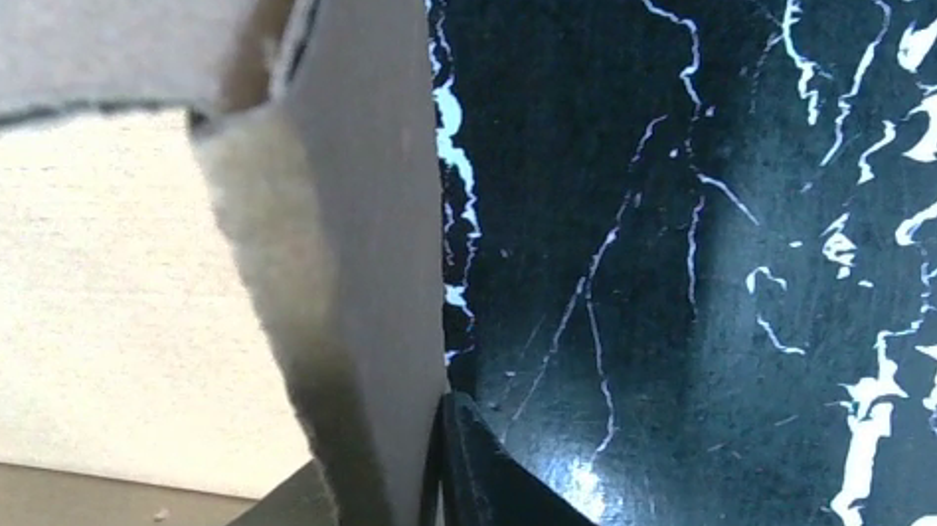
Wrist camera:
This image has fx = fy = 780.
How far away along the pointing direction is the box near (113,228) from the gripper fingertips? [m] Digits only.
0.036
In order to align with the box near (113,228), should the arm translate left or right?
left
